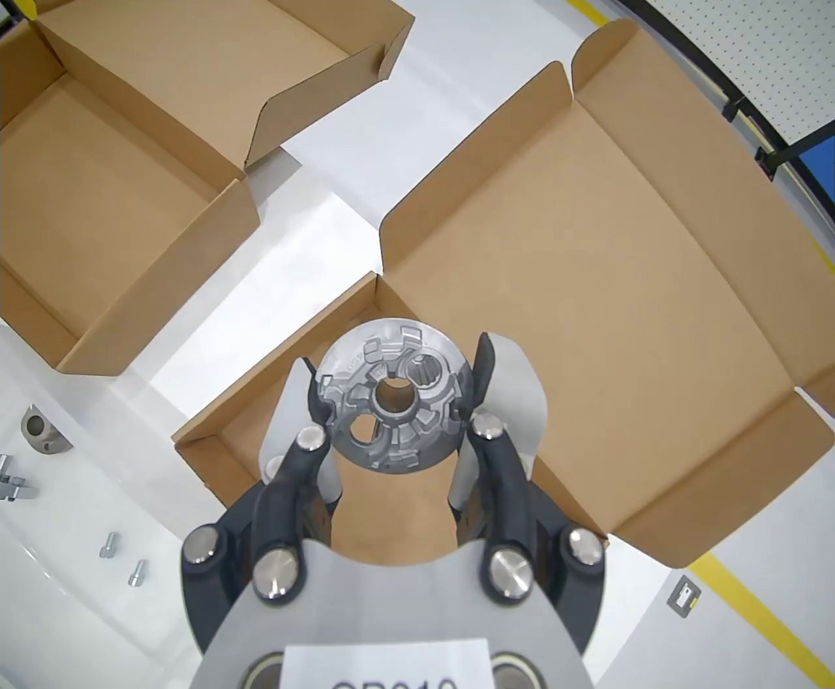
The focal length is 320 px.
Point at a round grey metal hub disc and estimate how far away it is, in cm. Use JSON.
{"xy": [395, 404], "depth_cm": 11.4}
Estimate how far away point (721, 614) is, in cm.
92.2
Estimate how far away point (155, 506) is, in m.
0.281
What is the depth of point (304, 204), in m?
0.335
